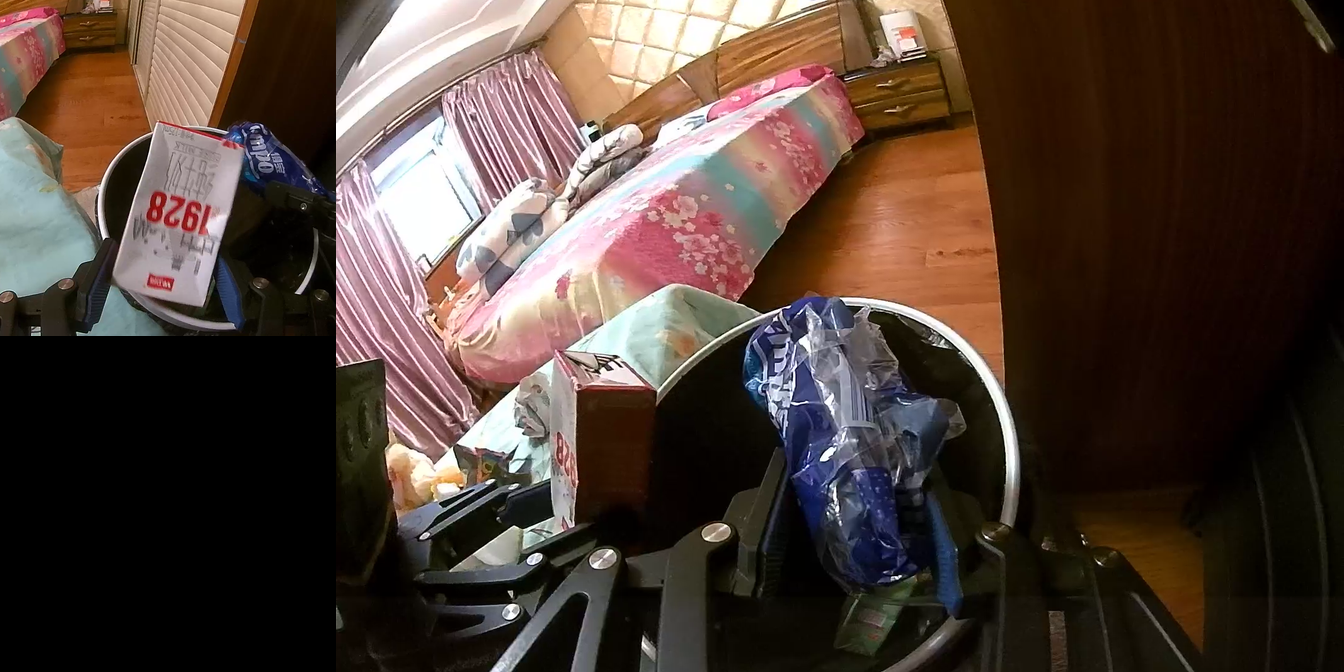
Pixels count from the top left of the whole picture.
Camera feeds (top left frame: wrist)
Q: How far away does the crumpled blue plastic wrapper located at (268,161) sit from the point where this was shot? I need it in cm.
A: Its depth is about 14.0 centimeters.
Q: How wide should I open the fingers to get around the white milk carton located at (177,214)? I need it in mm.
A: It's about 45 millimeters across.
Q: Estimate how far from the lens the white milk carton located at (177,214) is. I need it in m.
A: Maybe 0.101 meters.
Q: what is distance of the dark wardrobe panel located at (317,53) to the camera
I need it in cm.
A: Approximately 24.8 centimeters.
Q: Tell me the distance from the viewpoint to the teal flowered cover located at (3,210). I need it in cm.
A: Close to 15.9 centimeters.
